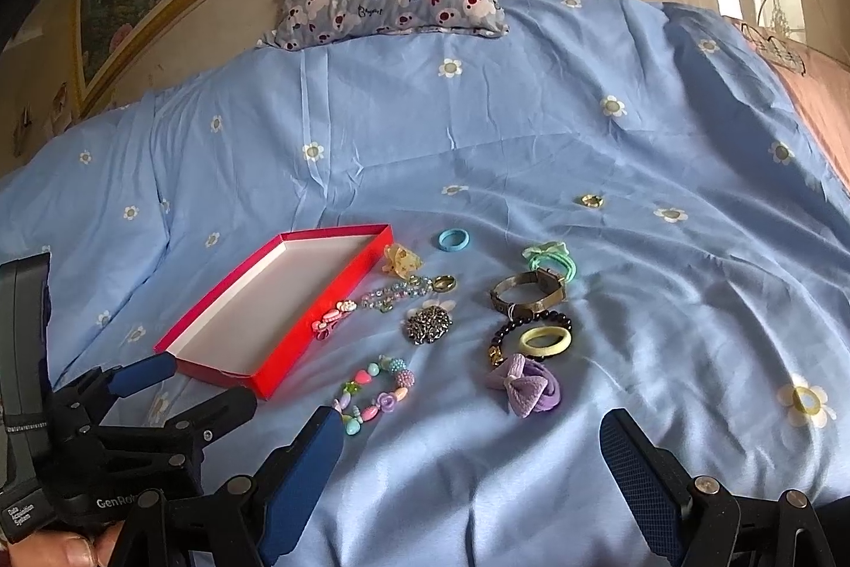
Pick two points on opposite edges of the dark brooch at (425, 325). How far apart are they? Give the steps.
Actual size ≈ 4.0 cm
Edges: (406, 333), (450, 317)
Size in the image = √((450 − 406)² + (333 − 317)²) = 47 px
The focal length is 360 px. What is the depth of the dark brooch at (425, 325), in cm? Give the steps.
Distance from the camera = focal length × actual size ÷ size in the image = 360 × 4.0 ÷ 47 = 30.6 cm
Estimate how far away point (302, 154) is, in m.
0.63
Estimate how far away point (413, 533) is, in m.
0.16
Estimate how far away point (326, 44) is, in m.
0.60
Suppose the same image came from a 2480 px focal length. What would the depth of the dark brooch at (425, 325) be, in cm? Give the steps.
Distance from the camera = focal length × actual size ÷ size in the image = 2480 × 4.0 ÷ 47 = 211.1 cm
